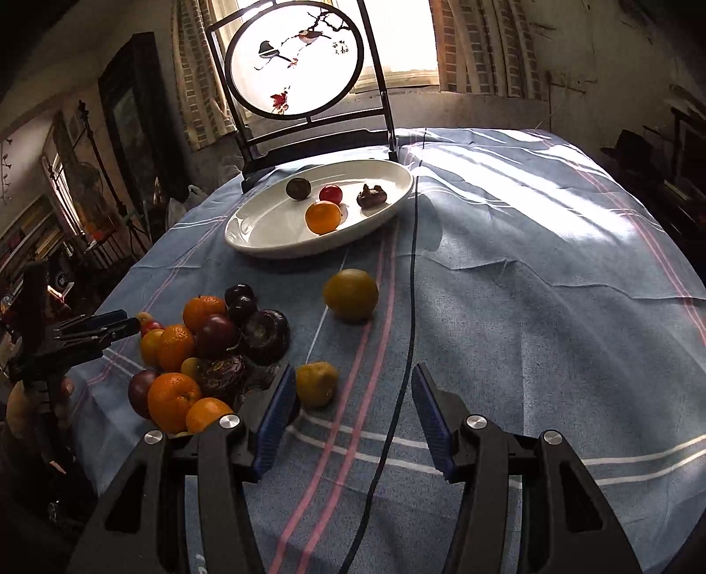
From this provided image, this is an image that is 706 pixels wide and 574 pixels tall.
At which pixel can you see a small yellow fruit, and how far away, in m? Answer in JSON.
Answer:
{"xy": [316, 383], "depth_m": 0.152}

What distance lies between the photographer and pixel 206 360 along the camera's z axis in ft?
0.61

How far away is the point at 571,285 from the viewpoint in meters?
0.18

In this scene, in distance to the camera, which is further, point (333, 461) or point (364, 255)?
point (364, 255)

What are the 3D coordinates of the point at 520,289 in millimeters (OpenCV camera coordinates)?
(126, -8, 179)

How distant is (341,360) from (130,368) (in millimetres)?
252

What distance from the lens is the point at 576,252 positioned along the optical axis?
204 mm

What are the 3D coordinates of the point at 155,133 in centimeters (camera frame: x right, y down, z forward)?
(-117.4, -98.1, 103.7)

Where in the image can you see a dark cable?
[413, 283]

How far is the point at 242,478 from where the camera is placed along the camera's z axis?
0.06 metres

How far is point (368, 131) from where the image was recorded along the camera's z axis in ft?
1.63

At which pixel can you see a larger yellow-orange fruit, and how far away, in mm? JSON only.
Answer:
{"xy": [351, 295], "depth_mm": 191}

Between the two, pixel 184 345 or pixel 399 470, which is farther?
pixel 184 345

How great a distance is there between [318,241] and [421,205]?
0.15m

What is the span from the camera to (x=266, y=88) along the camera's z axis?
432 mm

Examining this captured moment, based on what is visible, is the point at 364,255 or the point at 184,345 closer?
the point at 184,345

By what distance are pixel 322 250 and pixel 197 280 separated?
182 millimetres

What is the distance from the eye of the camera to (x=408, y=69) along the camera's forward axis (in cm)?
83.9

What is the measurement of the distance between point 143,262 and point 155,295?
0.16 metres

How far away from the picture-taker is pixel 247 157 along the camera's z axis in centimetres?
55.2
